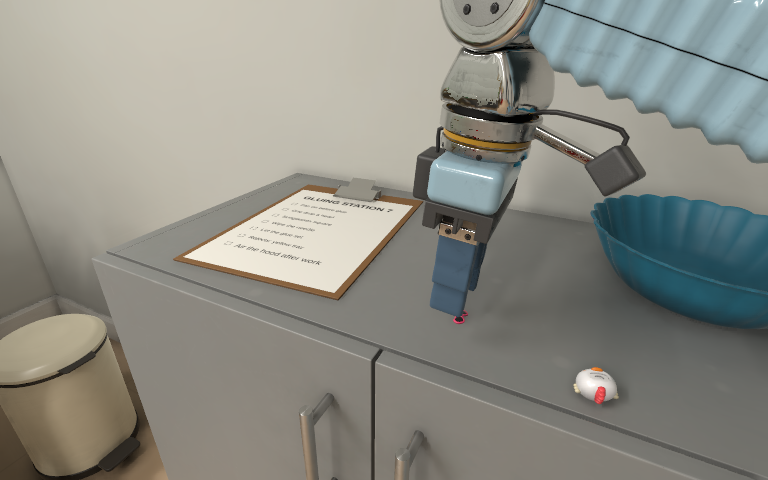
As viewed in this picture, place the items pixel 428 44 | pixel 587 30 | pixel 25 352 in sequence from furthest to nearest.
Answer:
pixel 25 352 → pixel 428 44 → pixel 587 30

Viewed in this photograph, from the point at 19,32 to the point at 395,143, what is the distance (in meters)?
1.138

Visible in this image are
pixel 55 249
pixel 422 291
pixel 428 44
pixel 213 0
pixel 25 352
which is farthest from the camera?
pixel 55 249

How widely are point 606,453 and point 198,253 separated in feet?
1.535

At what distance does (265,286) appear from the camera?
0.443m

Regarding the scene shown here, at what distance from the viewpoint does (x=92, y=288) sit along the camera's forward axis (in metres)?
1.490

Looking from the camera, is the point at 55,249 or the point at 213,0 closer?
the point at 213,0

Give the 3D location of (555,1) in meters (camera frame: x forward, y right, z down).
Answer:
(0.205, 0.088, -0.122)

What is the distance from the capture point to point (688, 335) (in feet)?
1.237

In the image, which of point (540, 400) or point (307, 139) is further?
point (307, 139)

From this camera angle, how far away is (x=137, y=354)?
0.548m

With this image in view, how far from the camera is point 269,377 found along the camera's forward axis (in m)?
0.424

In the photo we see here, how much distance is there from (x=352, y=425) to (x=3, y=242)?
1.742 metres

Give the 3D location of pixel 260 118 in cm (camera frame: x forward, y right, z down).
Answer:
(82.9, -25.6, -25.2)

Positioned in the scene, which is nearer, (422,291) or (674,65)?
(674,65)

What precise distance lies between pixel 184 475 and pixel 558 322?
63.2 centimetres

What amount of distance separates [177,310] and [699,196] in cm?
68.7

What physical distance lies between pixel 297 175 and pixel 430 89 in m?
0.325

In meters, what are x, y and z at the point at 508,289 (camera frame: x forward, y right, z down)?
(0.444, 0.139, 0.055)

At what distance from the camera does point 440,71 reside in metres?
0.633

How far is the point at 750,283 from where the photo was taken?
0.450 m

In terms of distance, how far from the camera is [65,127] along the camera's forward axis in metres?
1.158

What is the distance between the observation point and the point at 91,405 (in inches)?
39.80
